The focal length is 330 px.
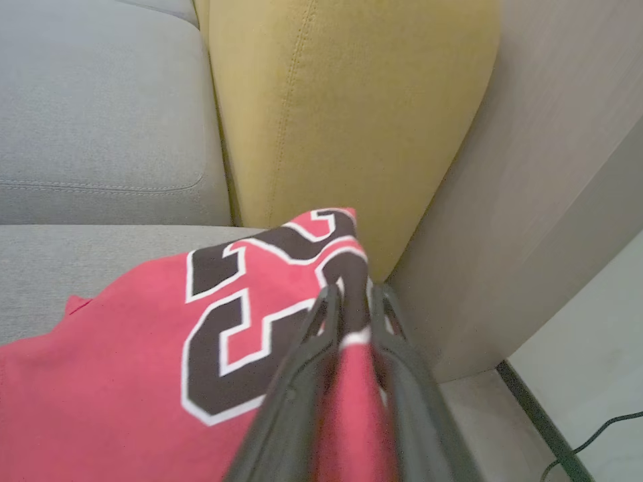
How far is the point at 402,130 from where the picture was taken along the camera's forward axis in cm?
44.5

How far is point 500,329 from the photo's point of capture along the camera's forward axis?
0.58m

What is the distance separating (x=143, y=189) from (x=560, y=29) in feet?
1.84

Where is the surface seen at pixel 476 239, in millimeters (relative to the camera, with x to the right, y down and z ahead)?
(248, -2, 509)

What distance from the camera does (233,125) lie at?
0.61 metres

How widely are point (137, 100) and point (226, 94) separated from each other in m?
0.17

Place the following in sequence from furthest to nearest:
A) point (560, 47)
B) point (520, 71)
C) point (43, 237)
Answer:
point (520, 71)
point (560, 47)
point (43, 237)

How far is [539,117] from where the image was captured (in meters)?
0.41

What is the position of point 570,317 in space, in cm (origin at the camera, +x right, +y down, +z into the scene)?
(48.9, 14.9, 59.2)

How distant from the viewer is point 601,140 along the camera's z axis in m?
0.35

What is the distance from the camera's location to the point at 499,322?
55.2 centimetres

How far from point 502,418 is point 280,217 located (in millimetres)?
681

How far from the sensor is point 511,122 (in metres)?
0.45

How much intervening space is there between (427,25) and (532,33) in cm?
16.5

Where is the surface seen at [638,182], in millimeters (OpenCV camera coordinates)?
(404, -77, 382)

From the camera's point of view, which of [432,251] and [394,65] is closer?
[394,65]

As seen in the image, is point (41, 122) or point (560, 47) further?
point (41, 122)

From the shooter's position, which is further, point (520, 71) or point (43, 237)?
point (520, 71)

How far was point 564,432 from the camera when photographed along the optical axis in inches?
23.62

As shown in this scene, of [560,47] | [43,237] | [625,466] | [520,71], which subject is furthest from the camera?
[625,466]

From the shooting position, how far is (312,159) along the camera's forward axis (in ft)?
1.47

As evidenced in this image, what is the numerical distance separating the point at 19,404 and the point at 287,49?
387 mm

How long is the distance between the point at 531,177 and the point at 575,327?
1.193 feet
